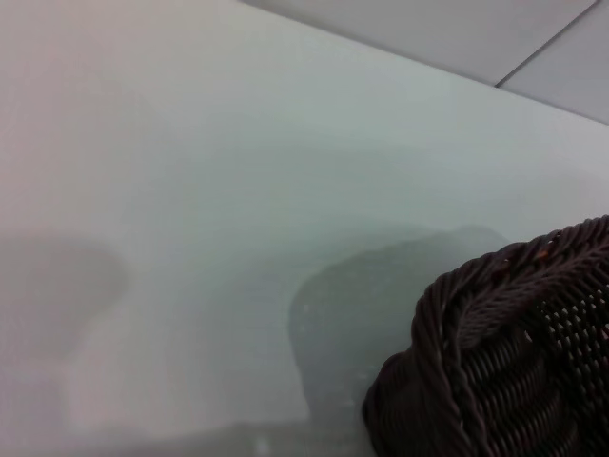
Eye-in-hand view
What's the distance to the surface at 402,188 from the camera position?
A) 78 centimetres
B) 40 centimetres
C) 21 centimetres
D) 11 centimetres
B) 40 centimetres
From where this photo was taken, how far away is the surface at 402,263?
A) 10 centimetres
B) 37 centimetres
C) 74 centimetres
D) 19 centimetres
B) 37 centimetres
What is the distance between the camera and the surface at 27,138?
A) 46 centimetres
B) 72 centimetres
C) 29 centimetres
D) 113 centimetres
C) 29 centimetres
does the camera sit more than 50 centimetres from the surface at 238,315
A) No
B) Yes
A) No
